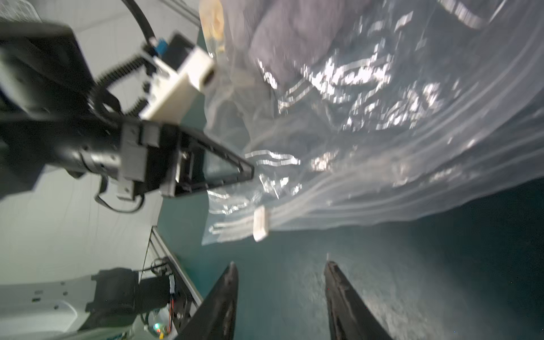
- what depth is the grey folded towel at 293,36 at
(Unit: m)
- 0.216 metres from the camera.
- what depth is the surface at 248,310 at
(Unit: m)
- 0.250 metres from the camera.
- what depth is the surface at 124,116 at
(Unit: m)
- 0.164 metres from the camera.
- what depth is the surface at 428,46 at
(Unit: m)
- 0.137 metres from the camera.
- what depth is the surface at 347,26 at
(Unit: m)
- 0.181 metres from the camera.
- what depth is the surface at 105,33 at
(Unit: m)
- 0.558 metres from the camera.
